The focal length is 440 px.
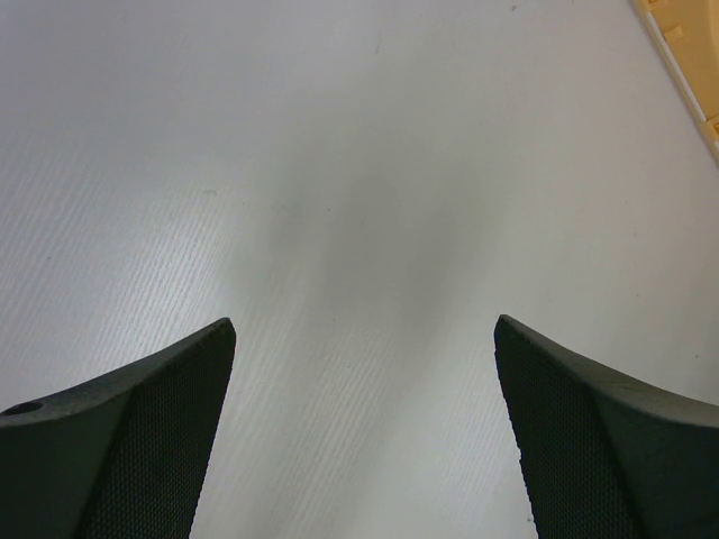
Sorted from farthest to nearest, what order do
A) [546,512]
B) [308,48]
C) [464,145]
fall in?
[464,145] → [308,48] → [546,512]

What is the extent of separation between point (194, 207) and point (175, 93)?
73 mm

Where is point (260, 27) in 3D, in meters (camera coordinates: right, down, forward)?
(-0.070, -0.162, 0.289)

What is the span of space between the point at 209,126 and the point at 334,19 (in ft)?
0.372

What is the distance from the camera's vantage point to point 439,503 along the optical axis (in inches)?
13.76

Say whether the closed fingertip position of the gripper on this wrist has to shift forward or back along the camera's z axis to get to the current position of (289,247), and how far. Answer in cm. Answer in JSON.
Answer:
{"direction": "forward", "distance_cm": 15.5}

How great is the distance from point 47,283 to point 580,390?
301 mm

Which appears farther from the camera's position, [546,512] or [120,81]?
[120,81]

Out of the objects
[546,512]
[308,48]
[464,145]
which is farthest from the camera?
[464,145]

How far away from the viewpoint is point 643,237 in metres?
0.380

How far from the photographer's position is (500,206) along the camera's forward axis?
1.125 feet

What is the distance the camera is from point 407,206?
324 millimetres

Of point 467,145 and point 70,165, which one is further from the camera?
point 467,145

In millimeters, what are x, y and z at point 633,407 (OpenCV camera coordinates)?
(45, 23, 74)

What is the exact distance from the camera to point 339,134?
1.008ft

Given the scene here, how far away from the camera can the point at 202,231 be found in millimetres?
290

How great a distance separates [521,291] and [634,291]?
11.3 centimetres

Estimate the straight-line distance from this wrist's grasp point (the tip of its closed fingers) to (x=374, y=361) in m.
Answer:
0.184

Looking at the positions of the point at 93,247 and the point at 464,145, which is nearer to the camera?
the point at 93,247

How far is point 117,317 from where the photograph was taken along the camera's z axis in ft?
0.921

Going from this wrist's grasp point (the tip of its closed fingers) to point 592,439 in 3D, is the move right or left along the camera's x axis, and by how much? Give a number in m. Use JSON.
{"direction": "right", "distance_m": 0.045}

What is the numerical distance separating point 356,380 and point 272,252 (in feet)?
0.366

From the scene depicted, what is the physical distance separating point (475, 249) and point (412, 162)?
0.272ft

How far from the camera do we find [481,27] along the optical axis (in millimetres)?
328

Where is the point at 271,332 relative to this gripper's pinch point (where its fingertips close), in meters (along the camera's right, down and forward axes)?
(-0.064, 0.024, 0.157)

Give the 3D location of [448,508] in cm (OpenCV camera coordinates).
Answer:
(6.7, 19.1, 35.2)

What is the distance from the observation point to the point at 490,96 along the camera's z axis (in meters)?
0.334
